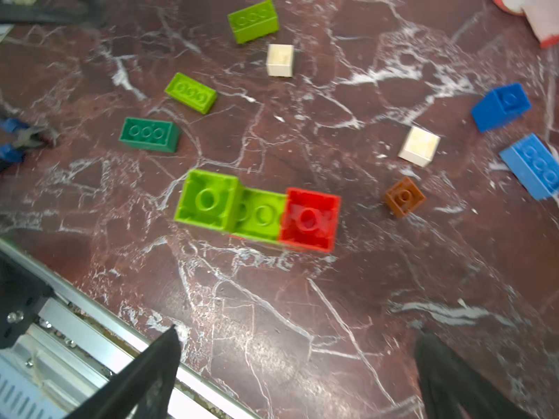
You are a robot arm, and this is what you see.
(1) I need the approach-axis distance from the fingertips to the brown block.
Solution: Around 0.186 meters.
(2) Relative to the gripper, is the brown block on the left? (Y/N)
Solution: N.
